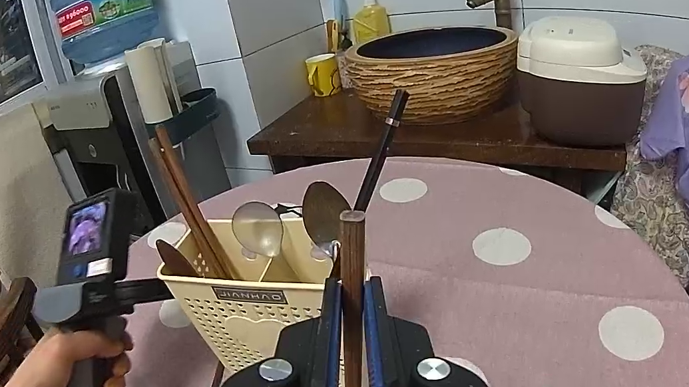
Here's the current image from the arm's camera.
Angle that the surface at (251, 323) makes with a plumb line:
1°
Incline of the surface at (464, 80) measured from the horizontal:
81°
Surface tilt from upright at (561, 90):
8°
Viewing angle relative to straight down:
60°
